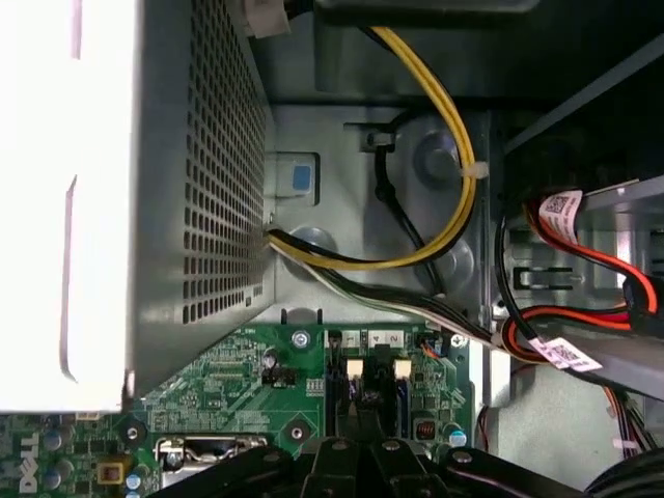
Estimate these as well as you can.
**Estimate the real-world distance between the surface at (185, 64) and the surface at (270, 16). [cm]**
Best guess: 5.9cm.

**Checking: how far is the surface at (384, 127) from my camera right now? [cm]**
About 20.6cm.

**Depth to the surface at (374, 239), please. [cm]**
The camera is 20.3cm from the surface at (374, 239).

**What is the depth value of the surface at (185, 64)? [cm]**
Depth: 6.8cm.

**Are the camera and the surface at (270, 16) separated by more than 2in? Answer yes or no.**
yes

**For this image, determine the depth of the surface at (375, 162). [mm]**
Around 205mm.

